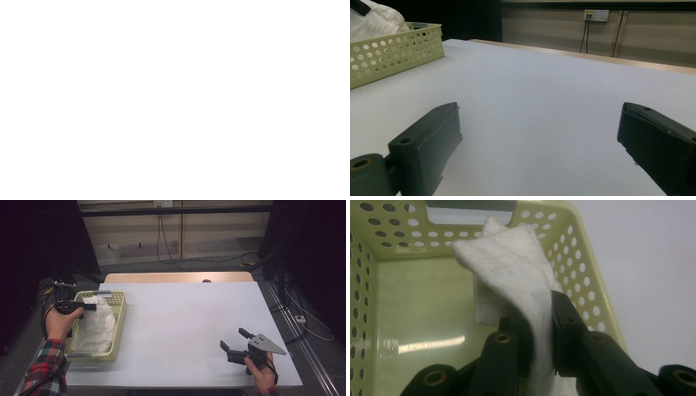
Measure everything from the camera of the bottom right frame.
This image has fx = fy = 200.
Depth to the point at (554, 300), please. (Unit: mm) 89mm
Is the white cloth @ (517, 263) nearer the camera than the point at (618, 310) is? yes
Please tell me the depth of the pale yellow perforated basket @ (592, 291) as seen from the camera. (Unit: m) 0.189m
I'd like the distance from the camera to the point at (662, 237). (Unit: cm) 37.7cm
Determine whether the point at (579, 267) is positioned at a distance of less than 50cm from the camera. yes
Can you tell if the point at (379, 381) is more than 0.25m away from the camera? no
